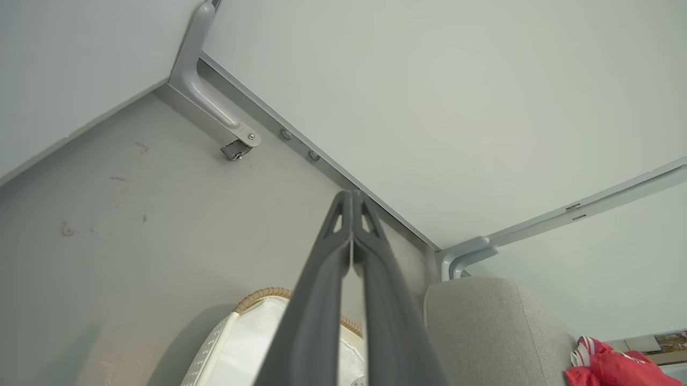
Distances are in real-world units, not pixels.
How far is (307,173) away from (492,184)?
50.8 cm

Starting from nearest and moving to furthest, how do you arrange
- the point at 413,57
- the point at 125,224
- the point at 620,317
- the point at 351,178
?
the point at 125,224 → the point at 413,57 → the point at 351,178 → the point at 620,317

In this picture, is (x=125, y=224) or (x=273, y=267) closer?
(x=125, y=224)

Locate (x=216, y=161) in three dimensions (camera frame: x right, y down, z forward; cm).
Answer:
(-28.1, -5.1, 57.6)

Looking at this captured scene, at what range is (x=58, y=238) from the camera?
347 millimetres

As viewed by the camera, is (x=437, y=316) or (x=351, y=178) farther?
(x=351, y=178)

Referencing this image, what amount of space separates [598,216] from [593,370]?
449 mm

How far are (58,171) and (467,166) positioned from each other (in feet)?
2.661

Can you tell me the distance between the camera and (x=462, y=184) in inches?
27.90

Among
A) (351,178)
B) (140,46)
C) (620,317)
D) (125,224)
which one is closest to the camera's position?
(140,46)

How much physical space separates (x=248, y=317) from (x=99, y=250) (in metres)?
0.246

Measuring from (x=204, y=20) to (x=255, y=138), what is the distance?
237 mm

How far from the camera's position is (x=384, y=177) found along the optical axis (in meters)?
0.745

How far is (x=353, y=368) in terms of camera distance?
0.435 meters

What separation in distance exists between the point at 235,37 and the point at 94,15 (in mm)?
336

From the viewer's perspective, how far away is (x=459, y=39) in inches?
19.01

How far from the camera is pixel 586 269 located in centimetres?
84.6

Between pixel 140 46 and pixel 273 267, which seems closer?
pixel 140 46

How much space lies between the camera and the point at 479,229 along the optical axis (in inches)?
32.09

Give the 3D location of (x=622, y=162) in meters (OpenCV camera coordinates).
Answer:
(0.657, -0.052, 0.584)

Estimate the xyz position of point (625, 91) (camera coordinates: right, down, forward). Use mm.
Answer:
(553, -181, 483)

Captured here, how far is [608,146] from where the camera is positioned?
0.565m

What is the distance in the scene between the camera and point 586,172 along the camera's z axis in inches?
24.42
